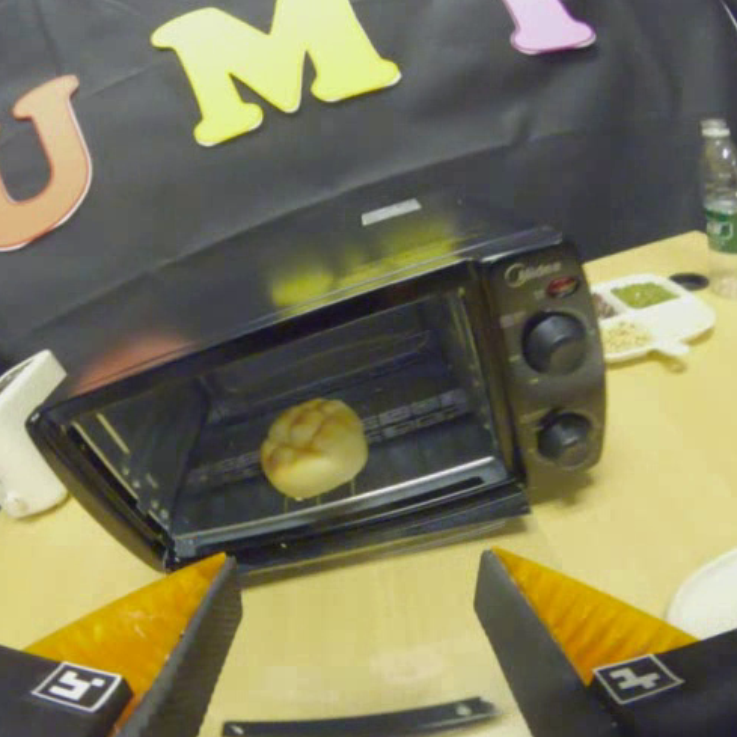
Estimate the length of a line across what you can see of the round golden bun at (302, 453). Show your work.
Actual size ≈ 8.5 cm
Edges: (264, 471), (362, 427)
Size in pixels = sqrt((362 - 264)^2 + (471 - 427)^2) = 107 px
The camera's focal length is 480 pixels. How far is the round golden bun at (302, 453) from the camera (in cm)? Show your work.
Distance from the camera = focal length * actual size / size in pixels = 480 * 8.5 / 107 = 38.1 cm
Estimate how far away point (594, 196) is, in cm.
69.3
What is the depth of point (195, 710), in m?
0.08
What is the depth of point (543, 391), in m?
0.27
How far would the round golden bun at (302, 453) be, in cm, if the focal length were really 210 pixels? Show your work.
Distance from the camera = focal length * actual size / size in pixels = 210 * 8.5 / 107 = 16.7 cm
